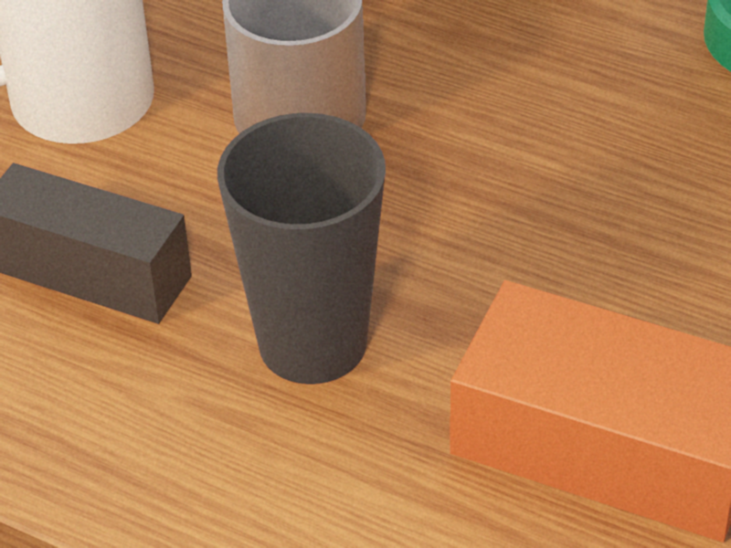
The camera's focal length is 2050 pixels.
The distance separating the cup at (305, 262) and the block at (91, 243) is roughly 5.1 inches.
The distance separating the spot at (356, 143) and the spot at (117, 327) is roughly 6.3 inches.
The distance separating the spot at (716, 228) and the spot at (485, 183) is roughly 4.7 inches.
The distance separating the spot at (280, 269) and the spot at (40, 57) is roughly 8.7 inches.
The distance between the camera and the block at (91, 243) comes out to 38.0 inches.
